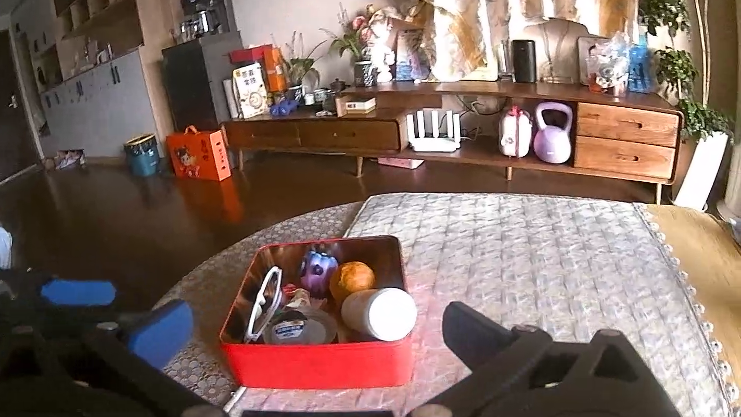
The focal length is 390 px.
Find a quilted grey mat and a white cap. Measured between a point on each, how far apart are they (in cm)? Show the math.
Quilted grey mat: pixel (535, 254), depth ~ 48.0 cm
White cap: pixel (379, 314), depth ~ 30.8 cm
Offset in the image plane ~ 25.4 cm
Depth offset = 48.0 - 30.8 = 17.2 cm
Total distance = sqrt(offset in the image plane**2 + depth offset**2) = sqrt(25.4**2 + 17.2**2) = 30.7 cm
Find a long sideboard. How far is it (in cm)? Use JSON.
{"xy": [487, 156], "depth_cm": 168.6}
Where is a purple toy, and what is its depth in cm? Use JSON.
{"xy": [319, 270], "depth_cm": 45.0}
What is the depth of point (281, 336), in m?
0.372
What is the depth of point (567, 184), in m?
1.623
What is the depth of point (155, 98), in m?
2.666
